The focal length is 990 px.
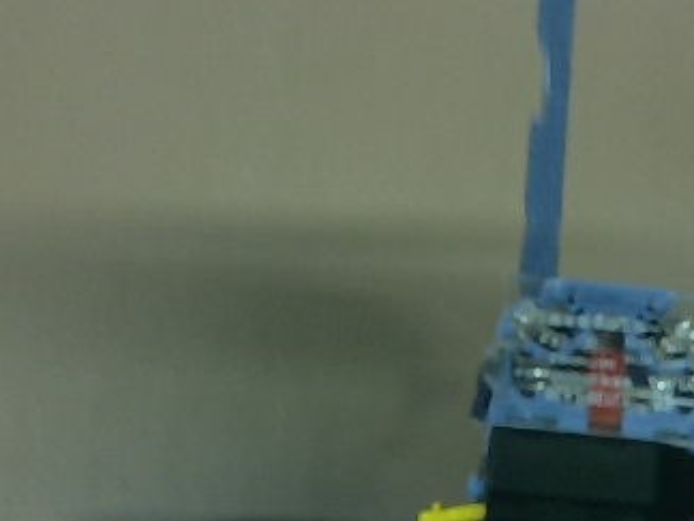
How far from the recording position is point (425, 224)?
0.941 ft

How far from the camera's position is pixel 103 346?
0.952ft

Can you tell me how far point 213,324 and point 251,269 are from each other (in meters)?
0.019

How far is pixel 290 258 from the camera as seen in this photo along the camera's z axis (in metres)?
0.290

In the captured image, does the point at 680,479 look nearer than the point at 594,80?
Yes

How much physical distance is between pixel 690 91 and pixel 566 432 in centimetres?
17.9

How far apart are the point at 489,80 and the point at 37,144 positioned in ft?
0.438

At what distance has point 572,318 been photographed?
5.74 inches

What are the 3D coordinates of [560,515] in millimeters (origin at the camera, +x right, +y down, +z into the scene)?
(30, 36, 135)

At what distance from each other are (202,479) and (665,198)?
15.2 centimetres

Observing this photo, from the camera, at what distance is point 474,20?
0.302 m

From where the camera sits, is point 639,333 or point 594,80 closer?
point 639,333

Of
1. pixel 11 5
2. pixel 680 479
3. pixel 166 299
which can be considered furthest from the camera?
pixel 11 5

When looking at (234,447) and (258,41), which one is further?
(258,41)

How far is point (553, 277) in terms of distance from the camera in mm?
280

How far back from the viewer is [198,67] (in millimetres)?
310

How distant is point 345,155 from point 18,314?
103 mm

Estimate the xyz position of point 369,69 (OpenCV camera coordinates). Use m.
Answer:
(0.007, -0.056, 0.303)

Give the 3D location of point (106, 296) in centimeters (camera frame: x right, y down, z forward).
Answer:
(-6.8, 1.1, 29.4)

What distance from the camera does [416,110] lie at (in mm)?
297

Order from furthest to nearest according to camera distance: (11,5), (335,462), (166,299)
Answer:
(11,5) > (166,299) > (335,462)

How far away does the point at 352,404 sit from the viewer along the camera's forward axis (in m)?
0.275

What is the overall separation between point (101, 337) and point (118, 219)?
1.37 inches
